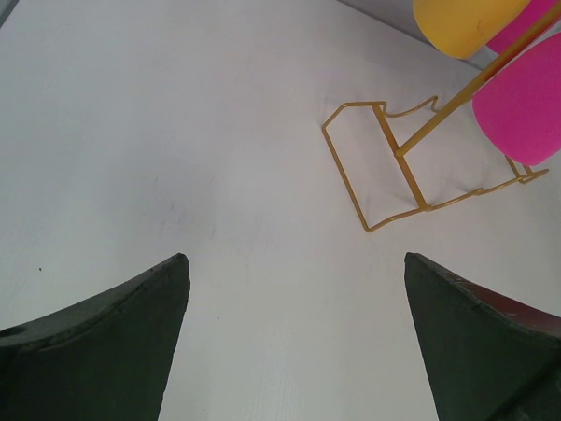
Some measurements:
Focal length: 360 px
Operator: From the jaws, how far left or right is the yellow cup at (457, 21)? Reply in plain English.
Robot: To be in line with the yellow cup at (457, 21), the fingertips should slide 0.137 m right.
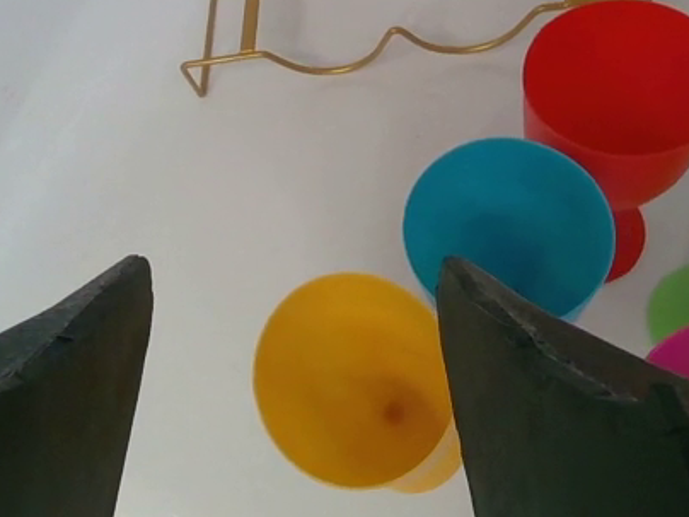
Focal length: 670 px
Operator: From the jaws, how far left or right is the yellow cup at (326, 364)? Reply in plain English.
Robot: To be in line with the yellow cup at (326, 364), the fingertips should slide 0.014 m right.
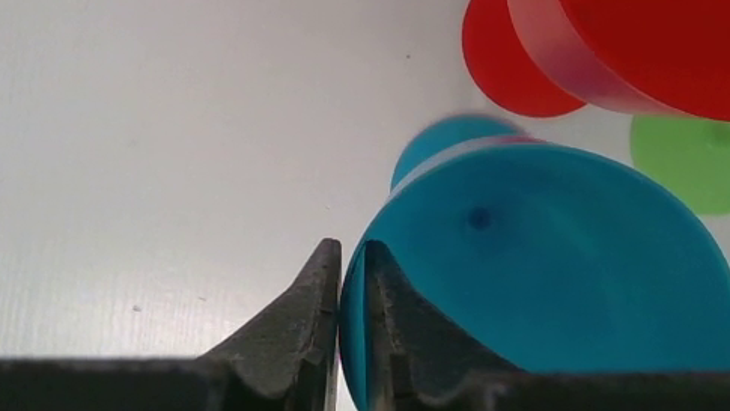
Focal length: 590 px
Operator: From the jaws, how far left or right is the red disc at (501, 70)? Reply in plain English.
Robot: To be in line with the red disc at (501, 70), the fingertips should slide 0.070 m right.
